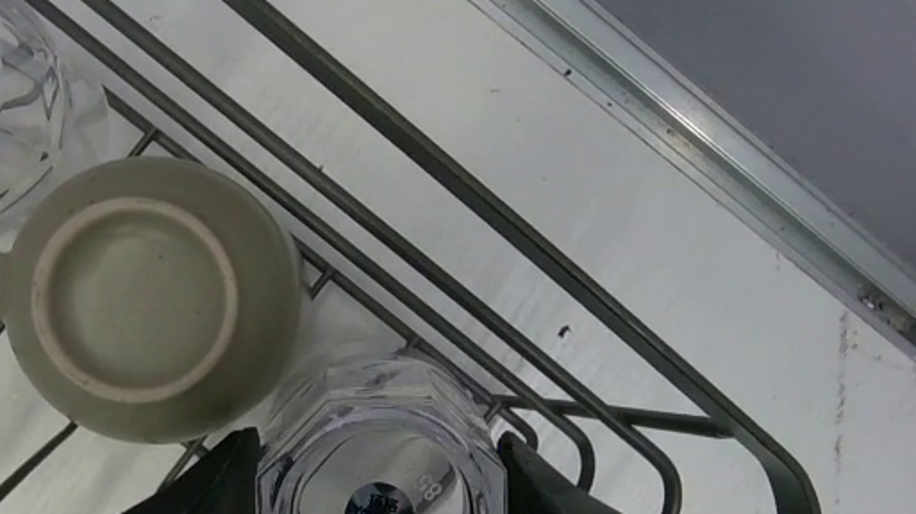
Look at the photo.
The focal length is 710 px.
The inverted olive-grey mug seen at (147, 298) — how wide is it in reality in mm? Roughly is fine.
60
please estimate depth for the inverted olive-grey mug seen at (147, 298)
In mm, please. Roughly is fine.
138
